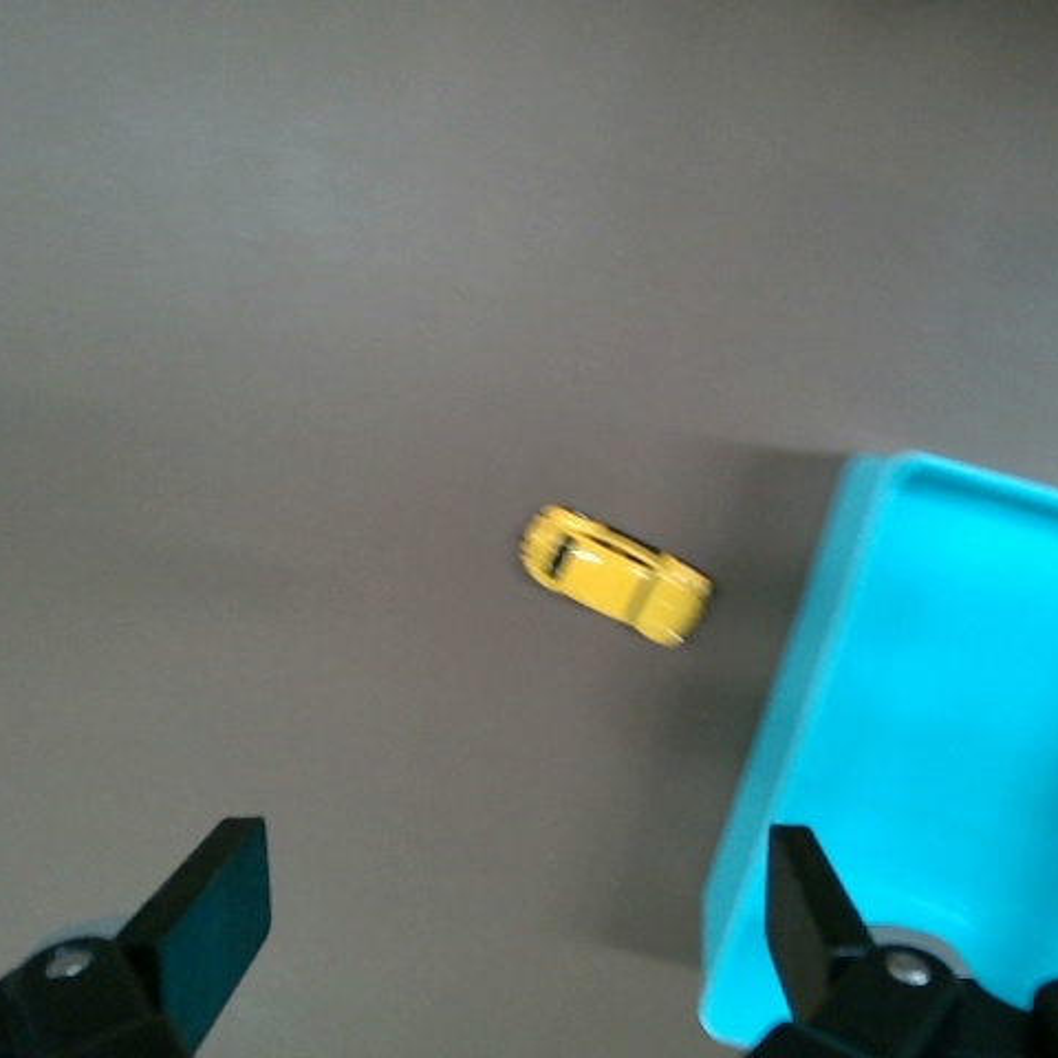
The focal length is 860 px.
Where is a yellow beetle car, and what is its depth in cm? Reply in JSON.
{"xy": [591, 563], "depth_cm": 47.2}
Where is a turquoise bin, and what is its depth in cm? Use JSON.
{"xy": [1019, 732], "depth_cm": 50.8}
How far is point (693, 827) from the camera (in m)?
0.531
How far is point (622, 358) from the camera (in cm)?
48.3
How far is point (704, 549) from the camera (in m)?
0.501
